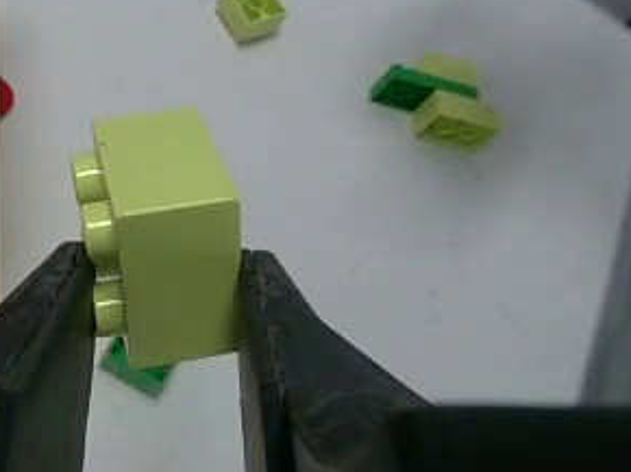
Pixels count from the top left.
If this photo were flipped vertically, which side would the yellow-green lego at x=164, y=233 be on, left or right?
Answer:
Left
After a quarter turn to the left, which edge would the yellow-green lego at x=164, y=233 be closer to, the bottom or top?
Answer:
Bottom
